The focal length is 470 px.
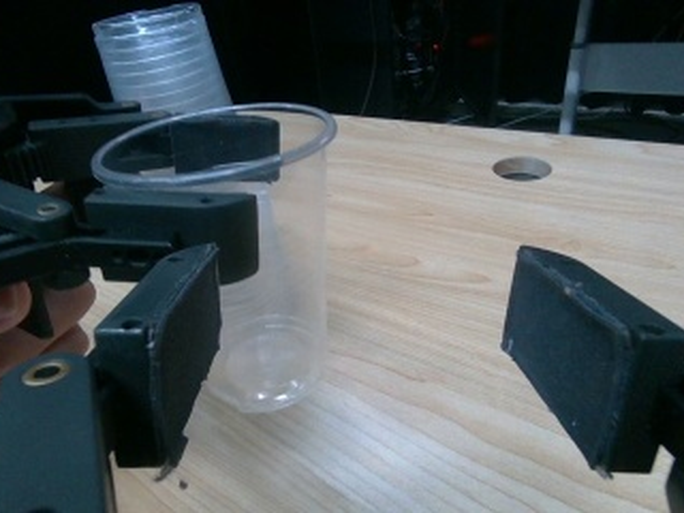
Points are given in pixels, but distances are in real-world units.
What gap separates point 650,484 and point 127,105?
0.260 m

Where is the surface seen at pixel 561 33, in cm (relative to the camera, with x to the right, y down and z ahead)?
(85.3, -87.3, 184.9)

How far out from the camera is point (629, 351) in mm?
68

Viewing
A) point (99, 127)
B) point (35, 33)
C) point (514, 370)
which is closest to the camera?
point (99, 127)

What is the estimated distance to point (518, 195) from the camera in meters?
0.393

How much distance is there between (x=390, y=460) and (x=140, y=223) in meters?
0.164

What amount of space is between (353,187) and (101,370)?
1.268 feet

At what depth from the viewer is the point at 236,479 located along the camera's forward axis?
21.4 cm

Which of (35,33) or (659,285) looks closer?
(659,285)

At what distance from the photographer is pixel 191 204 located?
0.106 m

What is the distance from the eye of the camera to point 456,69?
2046 millimetres

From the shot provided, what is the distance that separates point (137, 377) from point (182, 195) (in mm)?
56

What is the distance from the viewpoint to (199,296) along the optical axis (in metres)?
0.082

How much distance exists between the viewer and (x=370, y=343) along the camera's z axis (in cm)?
27.6

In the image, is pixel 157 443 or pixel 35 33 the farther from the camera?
pixel 35 33

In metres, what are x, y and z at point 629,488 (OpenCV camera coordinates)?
(0.117, 0.095, 0.194)

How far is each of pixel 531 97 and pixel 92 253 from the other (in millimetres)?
2244

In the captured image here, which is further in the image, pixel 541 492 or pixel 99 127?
pixel 541 492

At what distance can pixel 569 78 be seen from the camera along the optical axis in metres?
1.533

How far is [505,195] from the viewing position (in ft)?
1.297

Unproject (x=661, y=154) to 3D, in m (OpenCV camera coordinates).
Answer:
(0.278, -0.089, 0.417)

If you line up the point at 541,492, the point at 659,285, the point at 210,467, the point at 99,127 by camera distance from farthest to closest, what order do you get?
the point at 659,285
the point at 210,467
the point at 541,492
the point at 99,127
